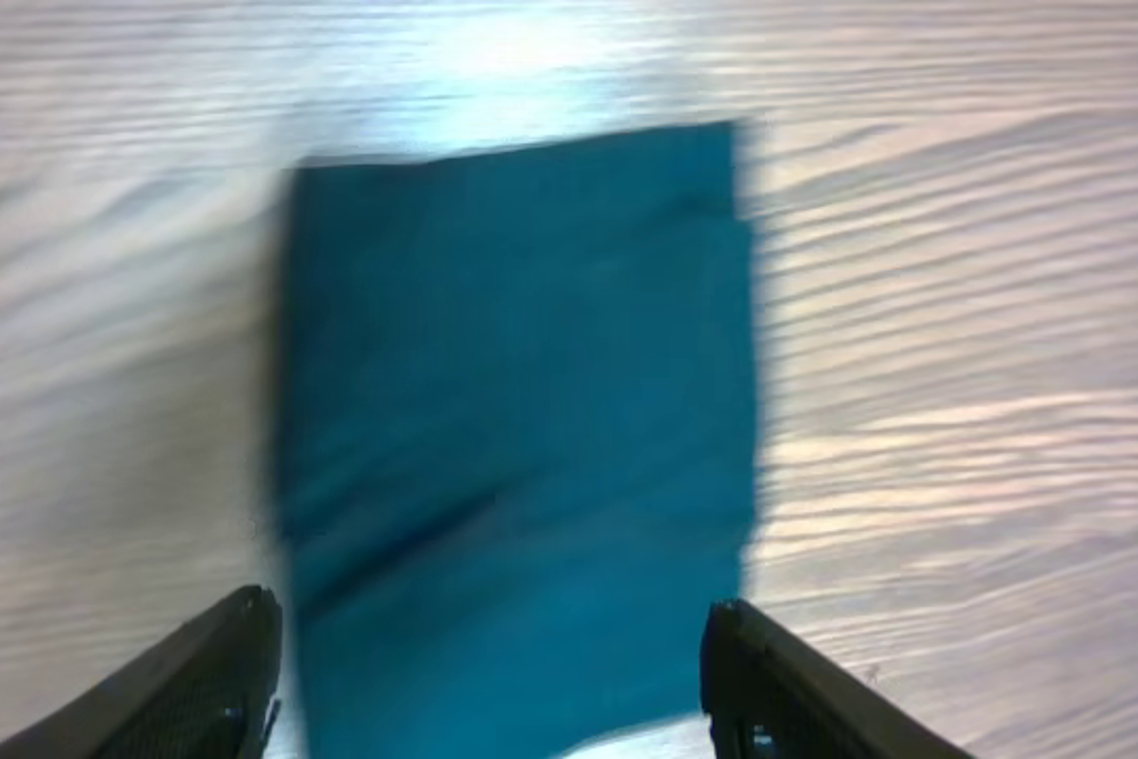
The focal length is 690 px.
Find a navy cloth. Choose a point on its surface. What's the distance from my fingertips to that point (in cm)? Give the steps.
Where the fingertips would meet: pixel (490, 623), depth ≈ 9.5 cm
Navy cloth: pixel (517, 439), depth ≈ 23.7 cm
Forward = object depth − fingertip depth = 23.7 − 9.5 = 14.2 cm
Right of the fingertips ≈ 0.8 cm
Down from the fingertips ≈ -1.4 cm
Straight-line distance = √(forward² + right² + down²) = √(14.2² + 0.8² + (-1.4)²) = 14.3 cm
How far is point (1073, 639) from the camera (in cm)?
32.9
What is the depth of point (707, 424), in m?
0.256
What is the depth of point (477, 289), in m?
0.230
